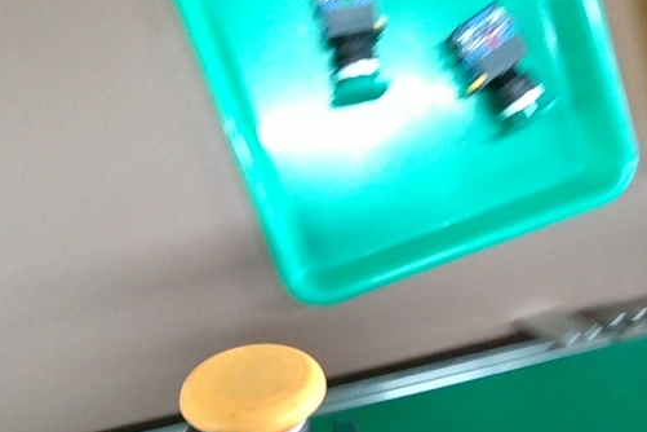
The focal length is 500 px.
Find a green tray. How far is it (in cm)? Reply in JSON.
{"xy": [435, 202], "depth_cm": 35.9}
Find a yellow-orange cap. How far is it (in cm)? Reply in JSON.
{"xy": [252, 393], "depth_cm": 13.6}
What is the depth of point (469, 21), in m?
0.317
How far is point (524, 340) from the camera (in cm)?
36.9
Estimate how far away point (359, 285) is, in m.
0.345
